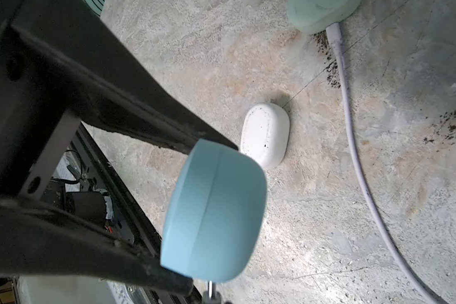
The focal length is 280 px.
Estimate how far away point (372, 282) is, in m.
0.213
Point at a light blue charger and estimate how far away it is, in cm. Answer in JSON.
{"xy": [217, 206], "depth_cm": 7.6}
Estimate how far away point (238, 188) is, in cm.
7.7
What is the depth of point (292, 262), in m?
0.256
